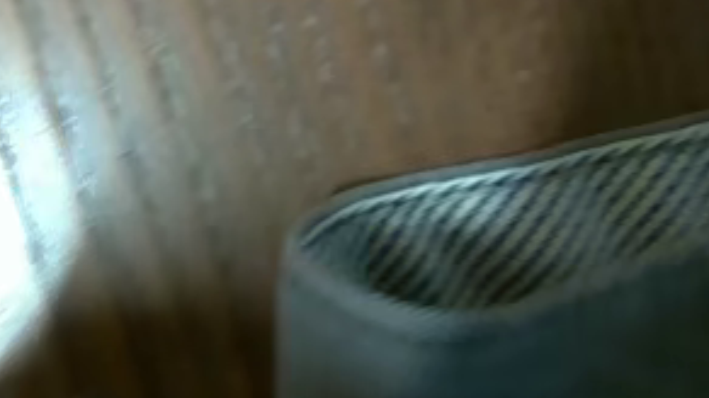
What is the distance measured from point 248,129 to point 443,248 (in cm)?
2.8

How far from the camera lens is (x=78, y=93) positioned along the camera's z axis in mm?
93

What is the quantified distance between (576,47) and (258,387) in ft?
0.191

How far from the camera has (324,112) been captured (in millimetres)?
98

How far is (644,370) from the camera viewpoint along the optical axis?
0.105m

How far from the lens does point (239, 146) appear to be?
9.7cm

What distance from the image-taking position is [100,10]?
0.093m

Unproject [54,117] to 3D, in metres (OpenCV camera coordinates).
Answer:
(-0.037, -0.010, 0.094)

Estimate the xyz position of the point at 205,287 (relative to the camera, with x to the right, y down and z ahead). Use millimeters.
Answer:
(-19, 11, 99)

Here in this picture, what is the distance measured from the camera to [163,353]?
0.099 meters

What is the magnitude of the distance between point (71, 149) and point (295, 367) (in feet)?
0.129

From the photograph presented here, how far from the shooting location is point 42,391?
0.323 feet

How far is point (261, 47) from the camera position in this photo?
3.76 inches

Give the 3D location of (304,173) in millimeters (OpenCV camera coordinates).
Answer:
(-6, -3, 98)

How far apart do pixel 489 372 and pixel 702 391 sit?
29mm

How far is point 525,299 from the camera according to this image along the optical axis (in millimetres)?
102

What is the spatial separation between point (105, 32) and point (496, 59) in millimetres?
48

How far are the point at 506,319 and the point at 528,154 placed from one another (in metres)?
0.021
